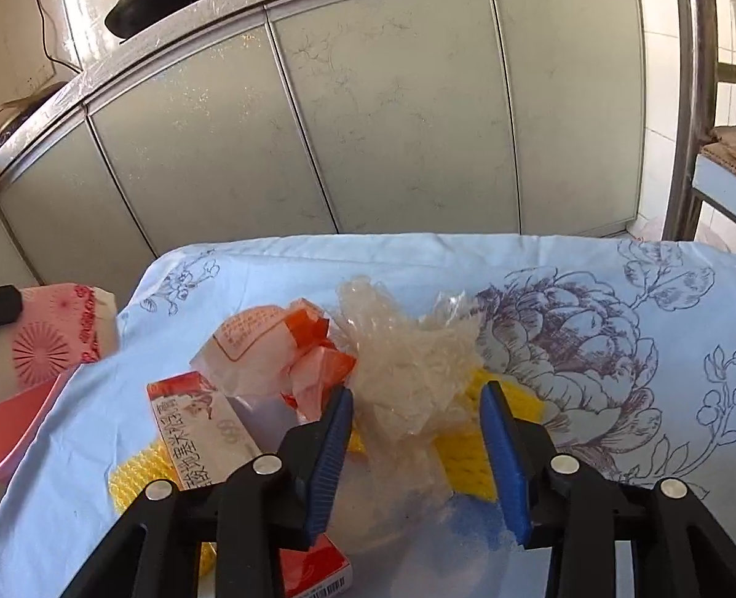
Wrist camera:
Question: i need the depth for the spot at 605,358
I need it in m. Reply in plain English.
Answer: The spot at 605,358 sits 0.153 metres from the camera.

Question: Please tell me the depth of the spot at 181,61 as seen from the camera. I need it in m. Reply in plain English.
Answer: Seen from the camera, the spot at 181,61 lies at a depth of 0.513 metres.

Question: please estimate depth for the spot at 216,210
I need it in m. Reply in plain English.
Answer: The spot at 216,210 appears at a camera distance of 0.702 metres.

